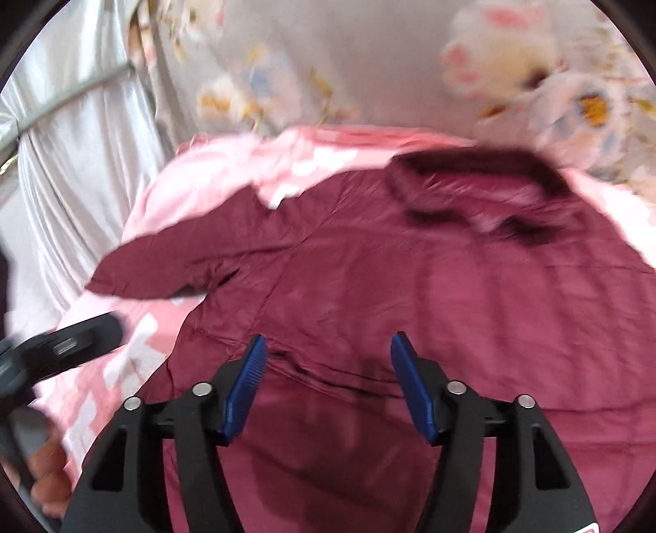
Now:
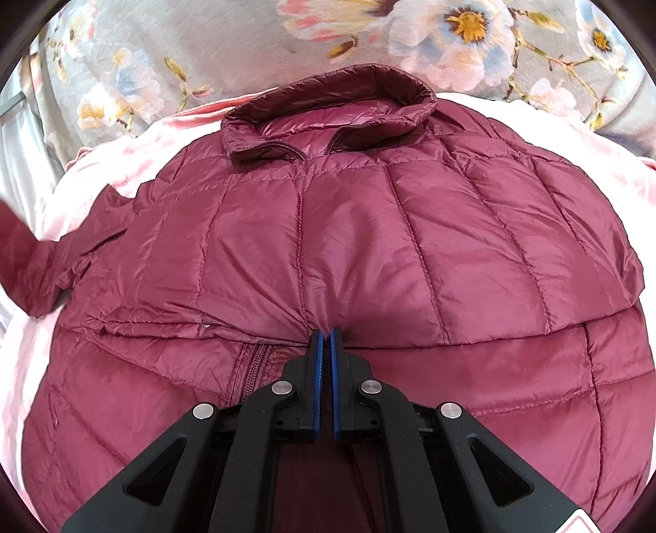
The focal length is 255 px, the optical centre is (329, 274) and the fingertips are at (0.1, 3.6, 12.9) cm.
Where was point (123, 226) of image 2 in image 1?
[277, 242]
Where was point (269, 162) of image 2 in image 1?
[443, 223]
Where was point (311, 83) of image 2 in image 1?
[480, 151]
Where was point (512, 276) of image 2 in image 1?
[612, 366]
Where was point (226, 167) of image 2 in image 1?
[399, 213]
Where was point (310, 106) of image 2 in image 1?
[470, 170]
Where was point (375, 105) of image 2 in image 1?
[527, 186]
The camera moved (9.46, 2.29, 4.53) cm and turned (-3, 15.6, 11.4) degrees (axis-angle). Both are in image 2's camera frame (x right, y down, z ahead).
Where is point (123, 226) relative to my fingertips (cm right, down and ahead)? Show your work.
Same point in image 1: (277, 242)
Lens distortion: too large to triangulate
Estimated depth ≈ 21.2 cm
Right of the camera ≈ -23.1 cm
Down from the camera ≈ -5.4 cm
Offset = (right, down, depth) − fingertips = (-23.1, -5.4, 21.2) − (0.1, 3.6, 12.9) = (-23.2, -9.0, 8.3) cm
Between the fingers? no
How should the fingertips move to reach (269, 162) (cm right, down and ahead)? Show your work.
Same point in image 1: (443, 223)
Lens distortion: too large to triangulate
Estimated depth ≈ 22.1 cm
Right of the camera ≈ -5.7 cm
Down from the camera ≈ -10.7 cm
Offset = (right, down, depth) − fingertips = (-5.7, -10.7, 22.1) − (0.1, 3.6, 12.9) = (-5.8, -14.3, 9.2) cm
Between the fingers? no
